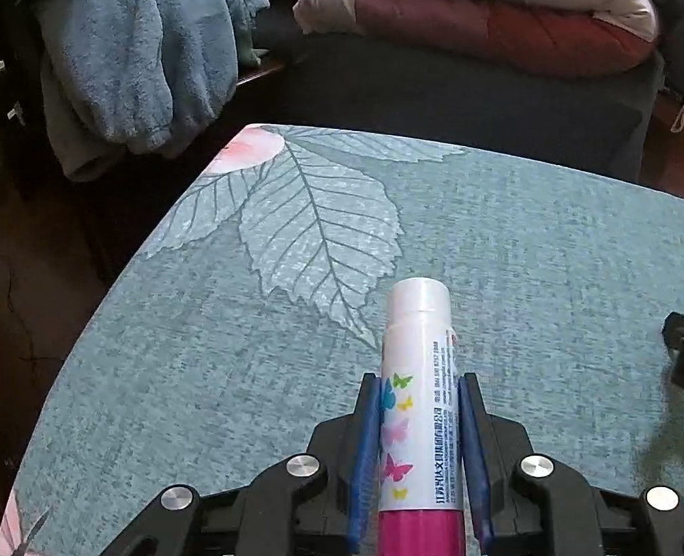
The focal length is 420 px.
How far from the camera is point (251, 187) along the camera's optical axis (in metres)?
0.28

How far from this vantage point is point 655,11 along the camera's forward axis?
30.8 centimetres

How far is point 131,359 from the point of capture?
186mm

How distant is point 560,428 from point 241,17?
25.56 inches

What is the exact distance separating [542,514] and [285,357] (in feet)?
0.45

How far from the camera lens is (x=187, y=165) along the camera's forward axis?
605 millimetres

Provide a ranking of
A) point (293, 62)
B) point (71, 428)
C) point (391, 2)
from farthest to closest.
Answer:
point (293, 62), point (391, 2), point (71, 428)

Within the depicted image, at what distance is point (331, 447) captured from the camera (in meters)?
0.09

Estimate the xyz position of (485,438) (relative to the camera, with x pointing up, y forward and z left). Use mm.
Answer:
(-35, 83, -30)

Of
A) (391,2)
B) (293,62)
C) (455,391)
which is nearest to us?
(455,391)

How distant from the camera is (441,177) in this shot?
0.899ft

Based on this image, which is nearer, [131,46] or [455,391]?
[455,391]

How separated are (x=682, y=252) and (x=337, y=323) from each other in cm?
23.8

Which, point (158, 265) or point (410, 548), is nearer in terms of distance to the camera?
point (410, 548)

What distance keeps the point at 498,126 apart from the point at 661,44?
25.9cm

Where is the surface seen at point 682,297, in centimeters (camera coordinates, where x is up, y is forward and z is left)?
(-1.2, 19.0, -20.3)

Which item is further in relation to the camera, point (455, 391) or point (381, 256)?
point (381, 256)

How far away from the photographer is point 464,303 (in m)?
0.20

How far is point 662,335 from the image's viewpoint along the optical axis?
0.17 meters

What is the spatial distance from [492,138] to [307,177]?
1.163 ft

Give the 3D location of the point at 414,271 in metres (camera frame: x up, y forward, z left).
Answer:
(0.004, 0.216, -0.038)

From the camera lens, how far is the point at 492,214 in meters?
0.25

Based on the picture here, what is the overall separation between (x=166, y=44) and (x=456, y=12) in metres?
0.38
